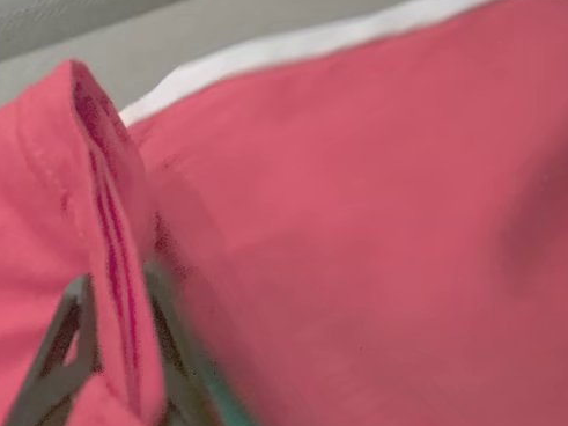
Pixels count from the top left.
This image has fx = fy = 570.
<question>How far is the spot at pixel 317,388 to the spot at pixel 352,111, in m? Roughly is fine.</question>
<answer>approx. 0.08 m</answer>
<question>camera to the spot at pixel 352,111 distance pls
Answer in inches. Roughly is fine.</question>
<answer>approx. 6 in</answer>
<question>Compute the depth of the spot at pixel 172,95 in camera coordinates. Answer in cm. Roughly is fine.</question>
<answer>approx. 17 cm</answer>
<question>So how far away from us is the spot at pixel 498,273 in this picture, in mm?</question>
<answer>approx. 121 mm</answer>
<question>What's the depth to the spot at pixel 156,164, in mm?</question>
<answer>approx. 151 mm</answer>
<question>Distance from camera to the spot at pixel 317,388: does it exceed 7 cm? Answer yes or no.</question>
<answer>yes</answer>
